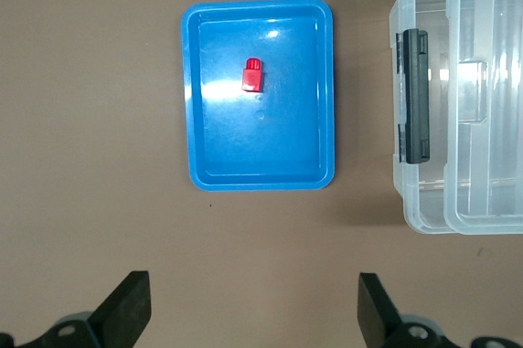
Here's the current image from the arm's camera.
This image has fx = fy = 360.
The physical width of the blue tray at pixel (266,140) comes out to 26.4 centimetres.
